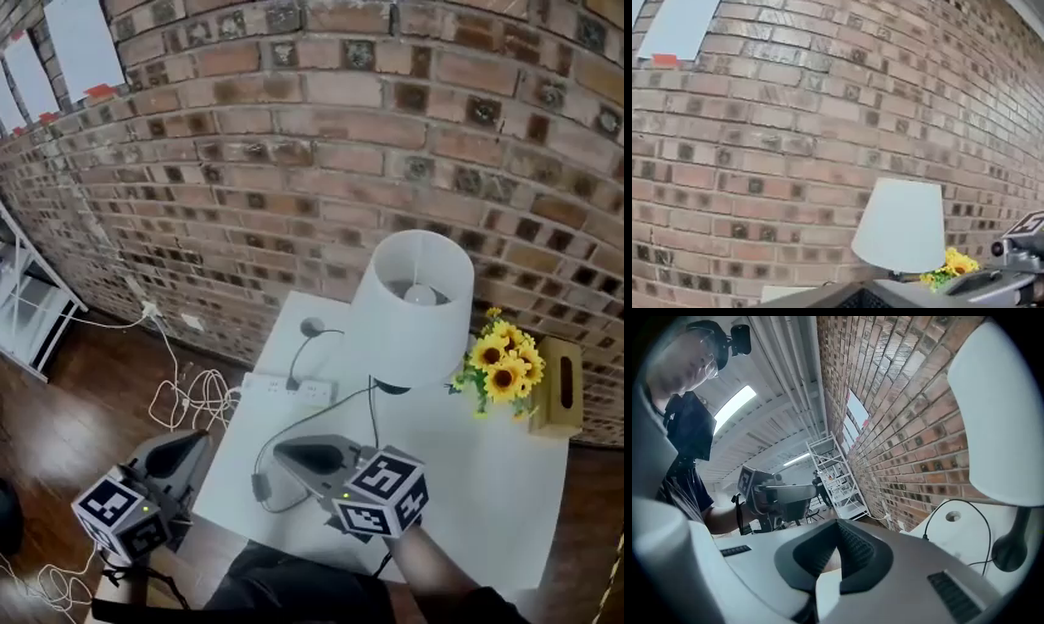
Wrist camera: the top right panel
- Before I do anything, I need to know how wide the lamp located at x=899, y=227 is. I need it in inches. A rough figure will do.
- 7 inches.
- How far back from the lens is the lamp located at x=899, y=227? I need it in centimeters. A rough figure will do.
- 36 centimeters.
